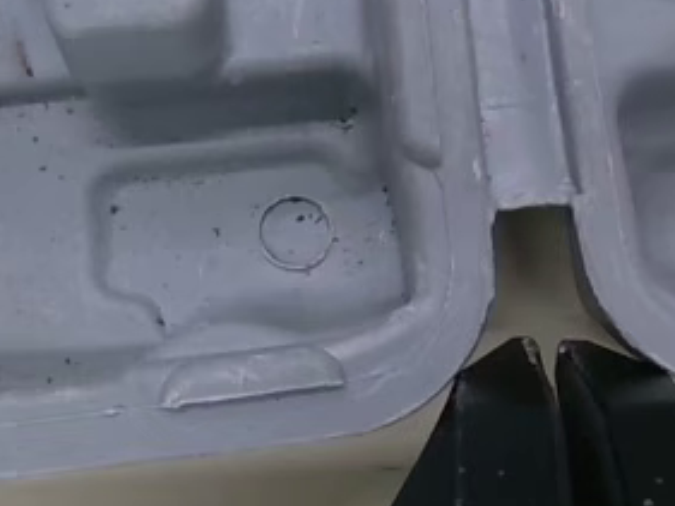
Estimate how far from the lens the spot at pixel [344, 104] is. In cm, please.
It's about 10.3 centimetres away.
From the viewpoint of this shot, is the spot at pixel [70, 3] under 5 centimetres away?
nope
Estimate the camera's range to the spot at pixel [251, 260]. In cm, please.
It's about 10.5 centimetres away.
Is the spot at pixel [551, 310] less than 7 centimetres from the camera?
nope
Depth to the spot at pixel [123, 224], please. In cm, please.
Looks like 10.6 centimetres.
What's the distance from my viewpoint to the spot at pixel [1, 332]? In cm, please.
That's 10.4 centimetres.
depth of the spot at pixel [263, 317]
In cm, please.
I'd say 10.3 centimetres.
